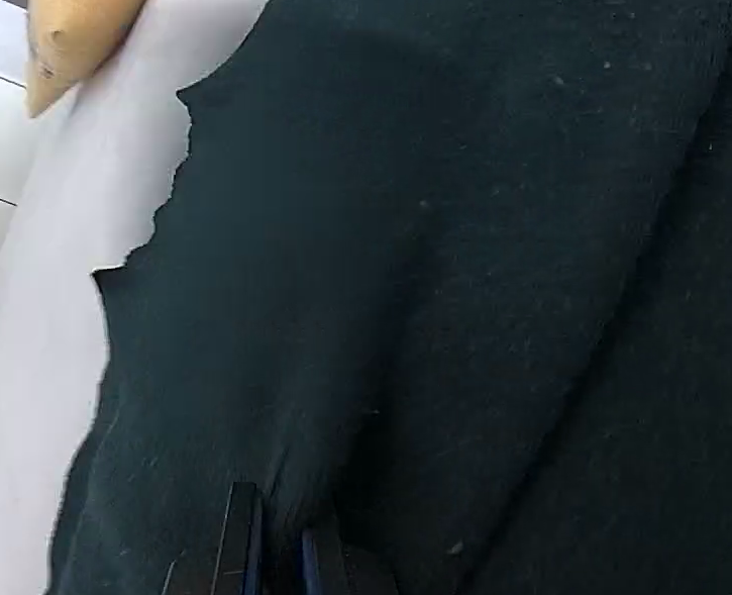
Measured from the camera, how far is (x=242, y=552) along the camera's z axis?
0.300ft

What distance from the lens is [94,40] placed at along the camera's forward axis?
2.090 feet

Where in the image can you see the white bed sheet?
(56, 297)

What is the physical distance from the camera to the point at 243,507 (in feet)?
0.348

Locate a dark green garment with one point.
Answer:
(601, 196)

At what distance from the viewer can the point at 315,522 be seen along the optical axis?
0.106 meters
